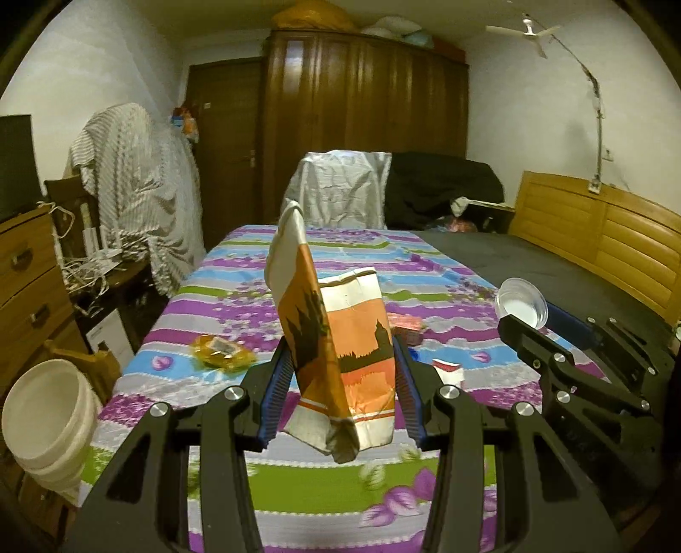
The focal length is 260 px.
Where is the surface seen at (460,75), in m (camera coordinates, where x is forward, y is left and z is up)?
(1.854, -1.209, 2.131)

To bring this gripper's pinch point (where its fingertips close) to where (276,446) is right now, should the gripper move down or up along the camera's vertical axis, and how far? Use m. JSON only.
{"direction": "down", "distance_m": 0.157}

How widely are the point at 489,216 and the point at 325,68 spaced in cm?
180.3

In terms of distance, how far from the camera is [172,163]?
1.408 metres

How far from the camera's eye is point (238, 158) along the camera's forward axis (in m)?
2.260

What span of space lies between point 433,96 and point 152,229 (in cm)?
252.7

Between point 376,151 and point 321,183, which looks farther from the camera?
point 376,151

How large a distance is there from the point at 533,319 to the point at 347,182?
1620 millimetres

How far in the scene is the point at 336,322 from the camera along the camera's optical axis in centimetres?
11.1

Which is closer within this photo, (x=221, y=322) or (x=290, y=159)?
(x=221, y=322)

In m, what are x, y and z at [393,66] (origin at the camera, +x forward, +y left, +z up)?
(1.745, -0.456, 1.963)

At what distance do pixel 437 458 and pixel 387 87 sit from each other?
2.519 meters

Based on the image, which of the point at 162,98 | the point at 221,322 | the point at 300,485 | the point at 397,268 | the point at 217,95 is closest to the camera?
the point at 300,485

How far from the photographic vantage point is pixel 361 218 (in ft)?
5.595

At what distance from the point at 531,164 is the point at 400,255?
1497mm

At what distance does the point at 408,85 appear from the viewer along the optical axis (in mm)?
1845

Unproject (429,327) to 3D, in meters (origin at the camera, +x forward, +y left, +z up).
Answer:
(0.539, -0.185, -0.098)

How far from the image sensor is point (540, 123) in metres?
1.238

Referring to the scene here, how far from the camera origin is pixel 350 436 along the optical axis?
8.9 centimetres

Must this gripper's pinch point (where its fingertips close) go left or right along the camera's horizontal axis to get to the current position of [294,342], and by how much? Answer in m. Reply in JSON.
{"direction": "left", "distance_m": 0.020}

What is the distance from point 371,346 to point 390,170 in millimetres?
2054

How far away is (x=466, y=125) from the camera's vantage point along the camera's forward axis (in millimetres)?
2089

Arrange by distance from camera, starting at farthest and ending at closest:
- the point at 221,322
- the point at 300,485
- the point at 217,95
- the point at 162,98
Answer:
the point at 217,95
the point at 162,98
the point at 221,322
the point at 300,485

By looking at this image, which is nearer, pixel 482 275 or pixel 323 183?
pixel 482 275

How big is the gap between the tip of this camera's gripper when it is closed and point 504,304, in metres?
0.121

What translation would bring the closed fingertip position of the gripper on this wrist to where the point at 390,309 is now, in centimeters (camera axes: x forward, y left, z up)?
(47.2, -11.0, -2.9)

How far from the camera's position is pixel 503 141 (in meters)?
1.683
